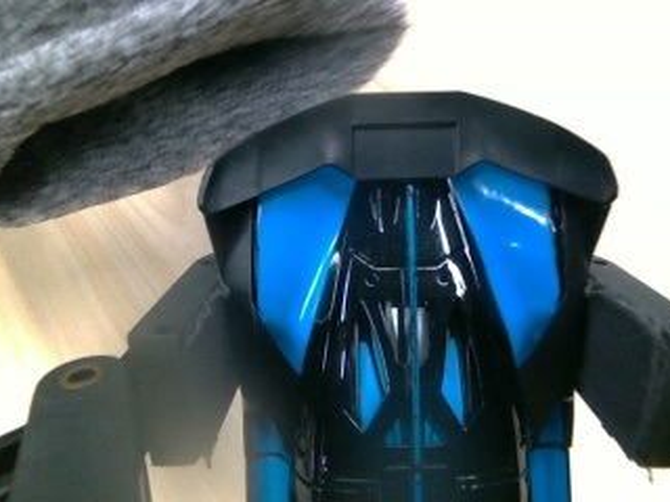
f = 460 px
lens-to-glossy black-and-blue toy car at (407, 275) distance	7.5cm
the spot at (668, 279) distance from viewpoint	18.8cm
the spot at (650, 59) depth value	25.5cm
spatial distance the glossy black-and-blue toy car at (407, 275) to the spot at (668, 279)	17.5cm
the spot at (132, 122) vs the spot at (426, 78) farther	the spot at (426, 78)
